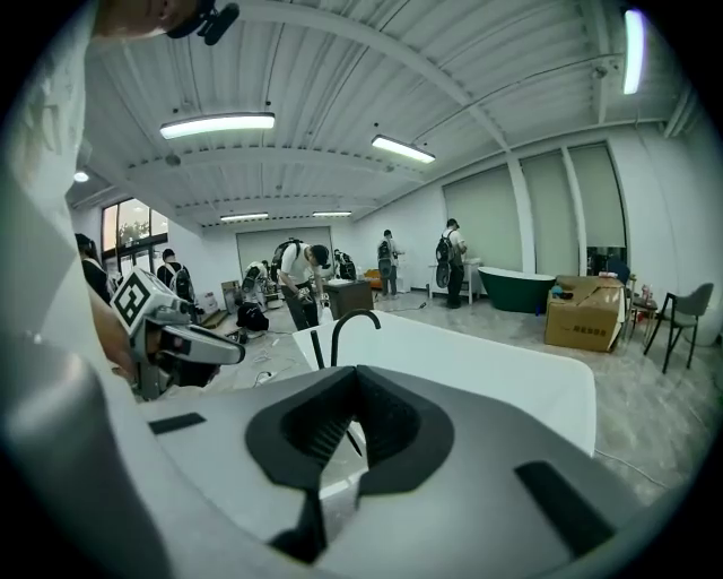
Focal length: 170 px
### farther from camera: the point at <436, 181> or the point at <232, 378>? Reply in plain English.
The point at <436, 181> sits farther back.

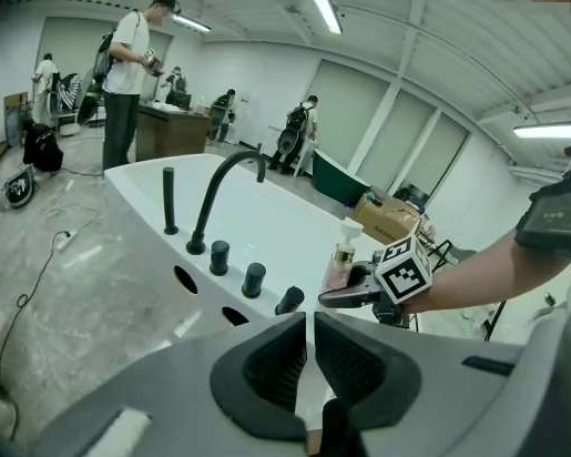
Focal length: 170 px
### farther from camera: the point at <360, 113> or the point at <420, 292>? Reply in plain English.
The point at <360, 113> sits farther back.

